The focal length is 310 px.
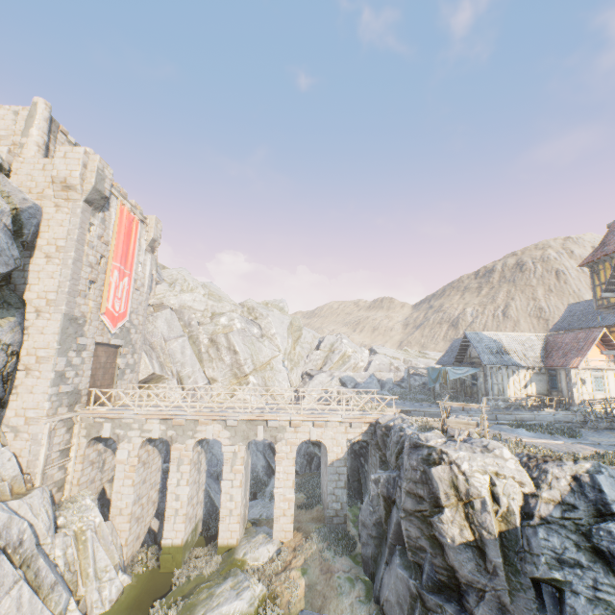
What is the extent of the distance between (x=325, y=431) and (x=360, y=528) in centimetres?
495

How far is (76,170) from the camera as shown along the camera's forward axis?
56.5 ft

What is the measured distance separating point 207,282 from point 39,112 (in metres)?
24.7

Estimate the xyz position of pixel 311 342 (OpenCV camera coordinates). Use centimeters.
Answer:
(62, 502, 4400)

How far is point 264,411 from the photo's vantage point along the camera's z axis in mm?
18703

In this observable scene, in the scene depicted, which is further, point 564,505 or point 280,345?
point 280,345

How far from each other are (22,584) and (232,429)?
9.50m

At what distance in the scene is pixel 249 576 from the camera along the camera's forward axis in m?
15.1

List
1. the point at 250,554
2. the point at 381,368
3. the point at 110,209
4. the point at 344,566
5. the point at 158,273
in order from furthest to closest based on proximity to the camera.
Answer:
the point at 381,368 > the point at 158,273 > the point at 110,209 > the point at 250,554 > the point at 344,566

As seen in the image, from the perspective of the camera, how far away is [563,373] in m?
24.6

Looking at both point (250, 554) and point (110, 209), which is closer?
point (250, 554)

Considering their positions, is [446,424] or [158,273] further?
[158,273]

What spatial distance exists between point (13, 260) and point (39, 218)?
3.46 m

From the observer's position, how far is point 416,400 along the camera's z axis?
90.7 feet

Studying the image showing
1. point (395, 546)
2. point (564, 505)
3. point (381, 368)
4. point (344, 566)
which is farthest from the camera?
point (381, 368)

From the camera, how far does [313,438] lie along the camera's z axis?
18.1 metres

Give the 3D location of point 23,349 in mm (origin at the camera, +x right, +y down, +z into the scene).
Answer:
(-14681, 2161, 15898)

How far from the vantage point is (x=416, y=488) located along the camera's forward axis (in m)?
11.5

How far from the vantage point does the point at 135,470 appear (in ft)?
57.0

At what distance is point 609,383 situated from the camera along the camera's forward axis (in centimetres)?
2402

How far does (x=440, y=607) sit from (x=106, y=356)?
21568mm

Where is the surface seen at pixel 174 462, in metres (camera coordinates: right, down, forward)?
(-7.60, 8.86, 17.56)

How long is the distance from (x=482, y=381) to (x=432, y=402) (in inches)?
190
